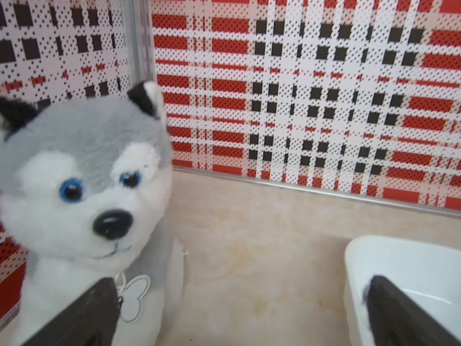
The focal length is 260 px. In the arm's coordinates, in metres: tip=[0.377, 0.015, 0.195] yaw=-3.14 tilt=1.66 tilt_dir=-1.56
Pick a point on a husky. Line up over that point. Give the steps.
Husky: pixel (75, 194)
Where the gripper would land: below the picture
Offset right in the picture ≈ -0.103 m
Offset up in the picture ≈ 0.069 m
Picture right, in the arm's axes = (cos(yaw), sin(yaw)) = (cos(-3.14), sin(-3.14)) = (-1.000, -0.002)
Picture up, in the arm's axes = (-sin(yaw), cos(yaw)) = (0.002, -1.000)
Move = offset right × picture right + offset up × picture up = -0.103 × (-1.000, -0.002) + 0.069 × (0.002, -1.000) = (0.103, -0.069) m
Goal = tip + move = (0.377, 0.015) + (0.103, -0.069) = (0.480, -0.054) m
Distance to move = √(0.103² + (-0.069)²) = 0.124 m
Lined up before moving (within 0.02 m)? 0.124 ≥ 0.02, so no
